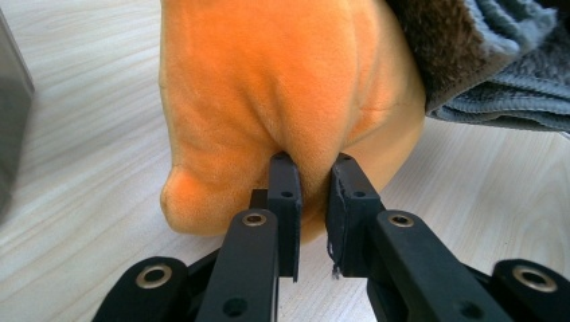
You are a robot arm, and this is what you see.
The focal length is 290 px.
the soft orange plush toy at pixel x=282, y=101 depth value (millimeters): 94
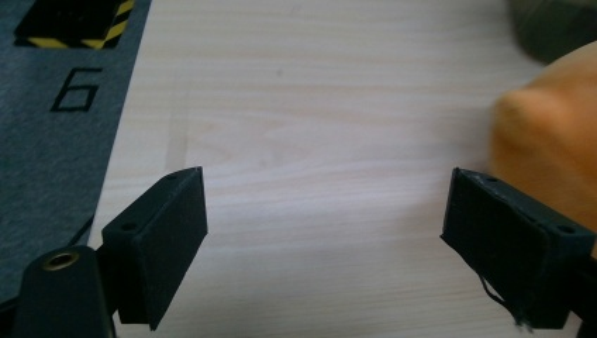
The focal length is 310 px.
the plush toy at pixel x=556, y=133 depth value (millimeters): 114
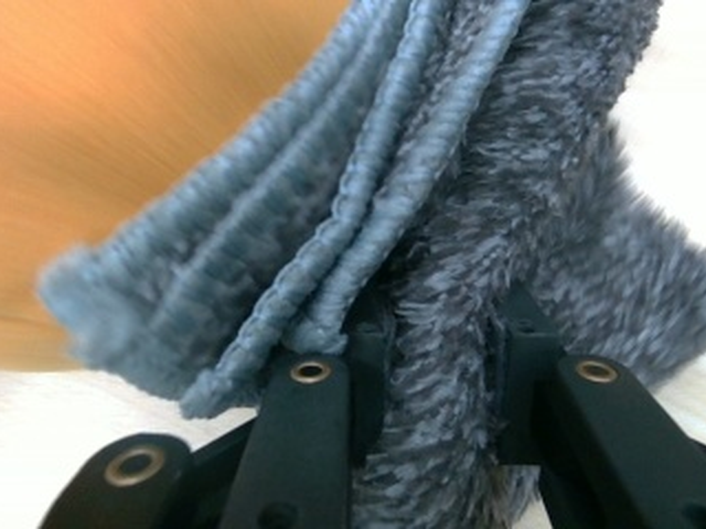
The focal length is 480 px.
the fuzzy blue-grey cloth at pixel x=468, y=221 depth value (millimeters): 83
